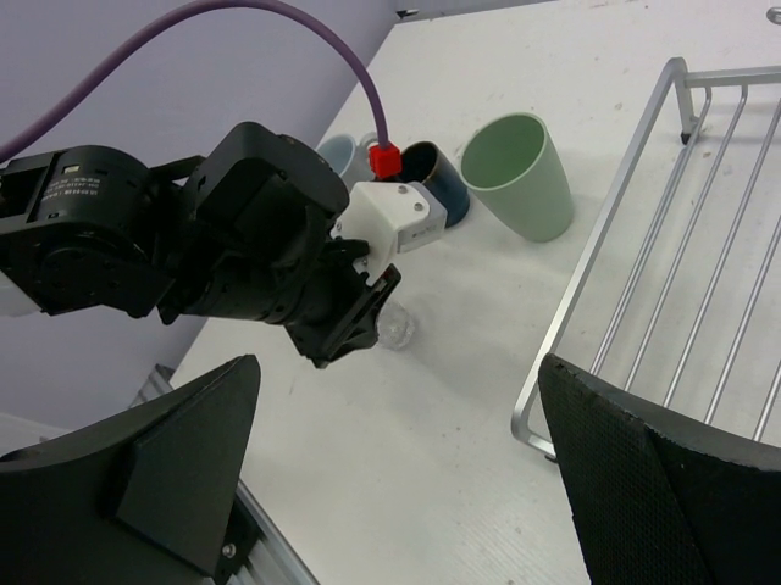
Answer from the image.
Input: From the wrist camera's view, if the gripper slides left, is it moving away from or toward the pale green cup?
Output: Away from
Input: If the image were flipped top to bottom before planning, on which side, left or right, would the pale green cup appear?
Output: Right
